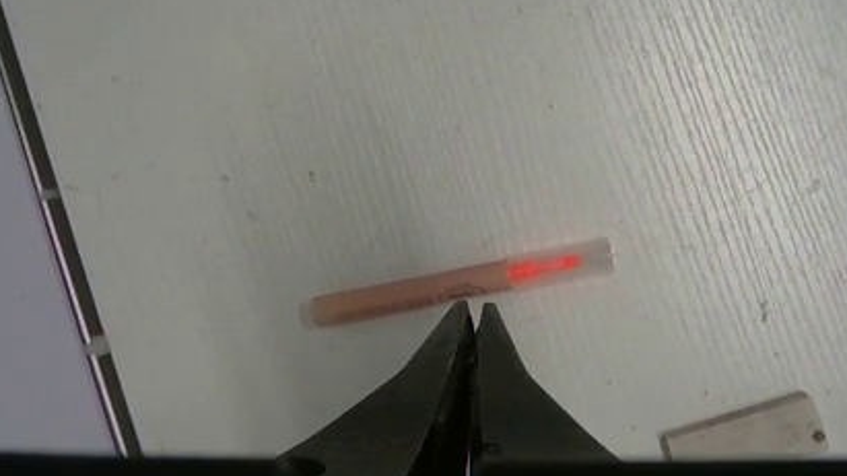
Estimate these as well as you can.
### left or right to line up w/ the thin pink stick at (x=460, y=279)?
left

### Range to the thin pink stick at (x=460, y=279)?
0.302 m

